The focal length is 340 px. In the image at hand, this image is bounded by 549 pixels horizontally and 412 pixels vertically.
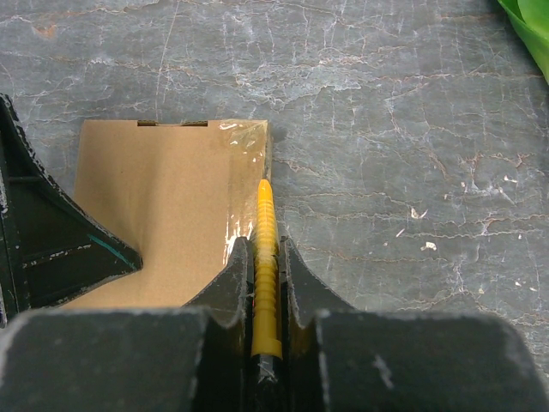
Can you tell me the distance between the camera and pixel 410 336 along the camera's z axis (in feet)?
0.130

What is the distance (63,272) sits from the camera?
171 mm

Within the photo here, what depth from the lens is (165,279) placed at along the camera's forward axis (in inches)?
8.44

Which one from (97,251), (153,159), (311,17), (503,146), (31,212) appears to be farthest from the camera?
(311,17)

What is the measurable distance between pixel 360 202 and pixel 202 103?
0.471 feet

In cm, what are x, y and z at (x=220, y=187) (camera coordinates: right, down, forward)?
(-3.4, -1.2, 21.8)

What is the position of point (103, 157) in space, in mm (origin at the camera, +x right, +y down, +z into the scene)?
(-117, -34, 229)

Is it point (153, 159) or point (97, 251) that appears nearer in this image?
point (97, 251)

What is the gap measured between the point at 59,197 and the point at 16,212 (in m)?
0.019

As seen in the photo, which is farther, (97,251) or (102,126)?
(102,126)

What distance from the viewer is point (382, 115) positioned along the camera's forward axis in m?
0.253

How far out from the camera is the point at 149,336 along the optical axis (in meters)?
0.040

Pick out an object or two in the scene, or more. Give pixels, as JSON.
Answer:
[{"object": "yellow stick", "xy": [264, 215]}]

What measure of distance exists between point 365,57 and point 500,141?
0.389 ft

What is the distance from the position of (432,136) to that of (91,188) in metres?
0.248

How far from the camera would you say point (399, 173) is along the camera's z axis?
24.7 cm

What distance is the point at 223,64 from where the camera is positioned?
0.265 m

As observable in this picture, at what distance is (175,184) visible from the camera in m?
0.222
